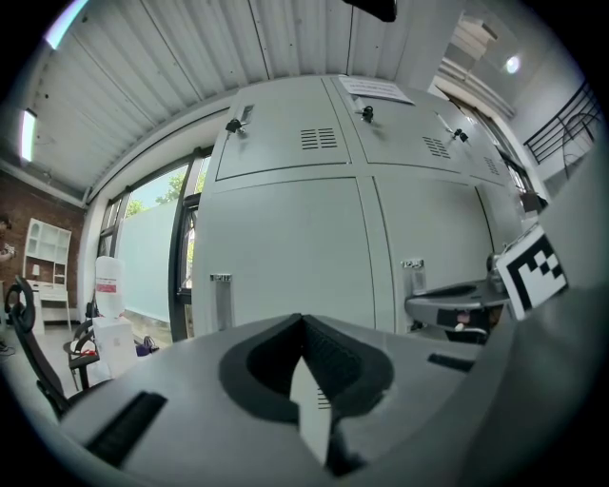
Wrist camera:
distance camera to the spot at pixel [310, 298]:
18.7 cm
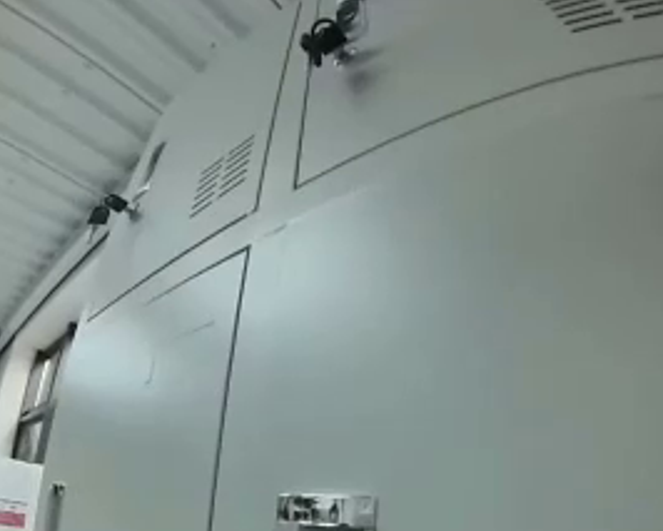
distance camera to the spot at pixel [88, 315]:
37.4 cm
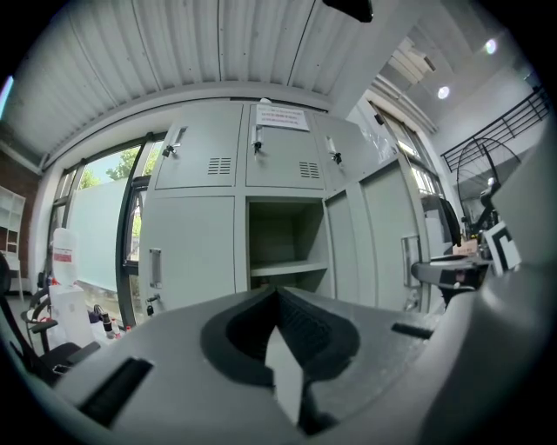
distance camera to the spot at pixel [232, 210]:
34.2 cm
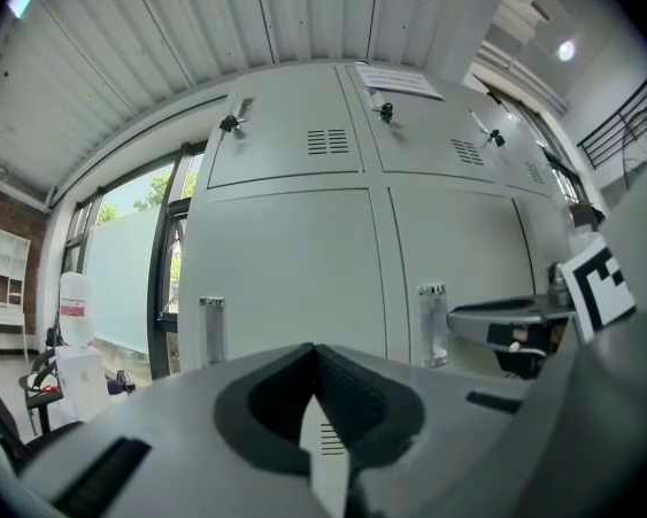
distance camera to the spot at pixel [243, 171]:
24.9 cm
